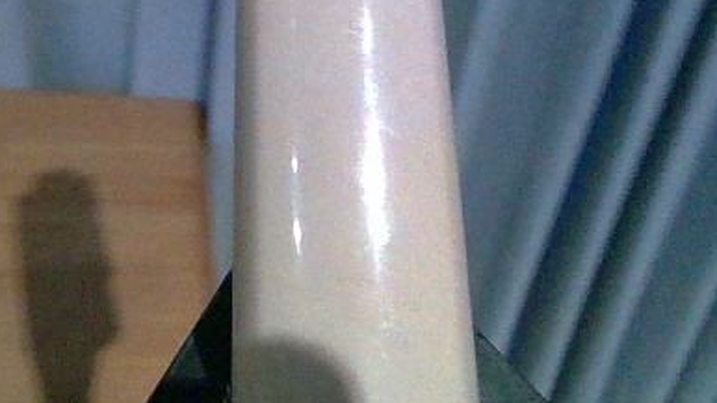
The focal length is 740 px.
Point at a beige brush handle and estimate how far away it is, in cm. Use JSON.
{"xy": [344, 95], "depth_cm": 7.4}
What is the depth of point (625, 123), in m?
0.744
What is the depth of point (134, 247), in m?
0.517
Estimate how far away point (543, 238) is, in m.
0.816
